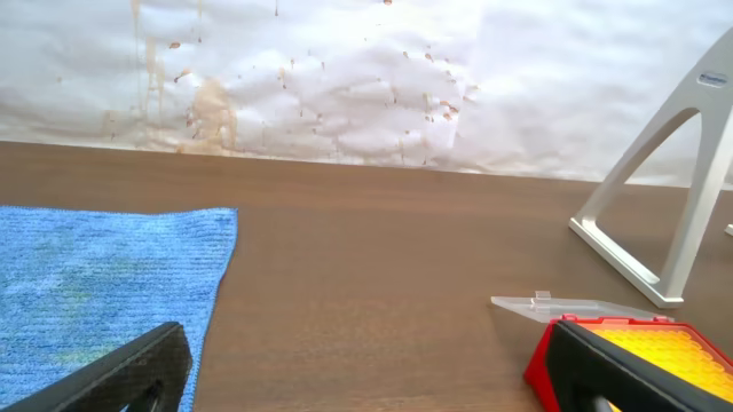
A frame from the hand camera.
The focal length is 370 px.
The straight-line distance between the gripper tips and the cloth at column 108, row 274 is 0.323 m.
